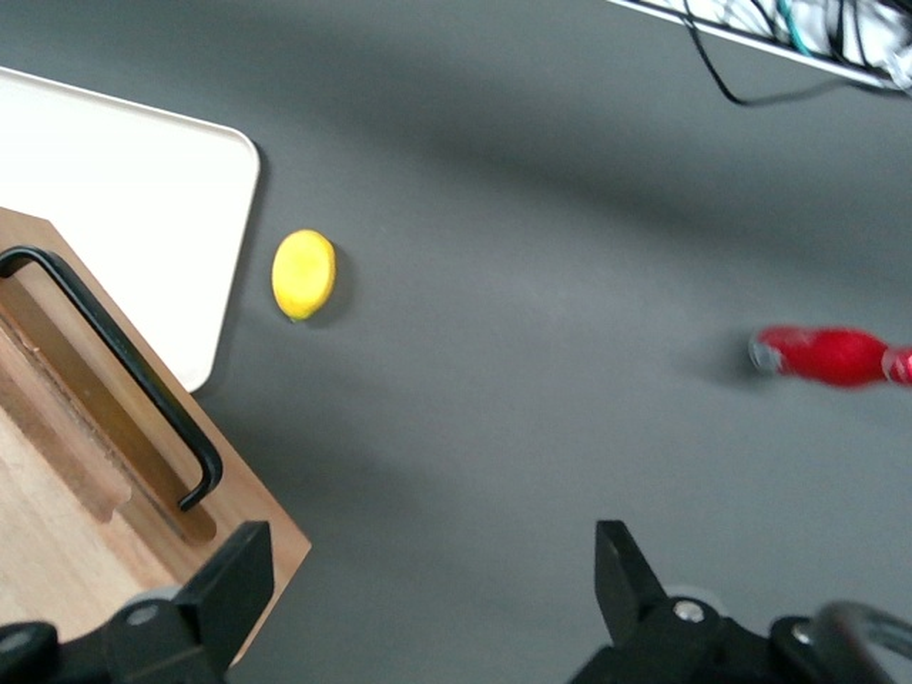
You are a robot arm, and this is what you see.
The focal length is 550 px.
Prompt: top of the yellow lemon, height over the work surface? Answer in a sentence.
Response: Measured up from the work surface, the highest point of the yellow lemon is at 40 millimetres.

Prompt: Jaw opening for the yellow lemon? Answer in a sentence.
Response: The breadth of the yellow lemon is about 57 millimetres.

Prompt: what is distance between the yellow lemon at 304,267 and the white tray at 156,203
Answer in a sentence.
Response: Measured point to point, the yellow lemon at 304,267 and the white tray at 156,203 are 176 millimetres apart.

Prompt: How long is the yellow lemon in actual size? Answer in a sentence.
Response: The longest visible dimension of the yellow lemon is 84 millimetres.

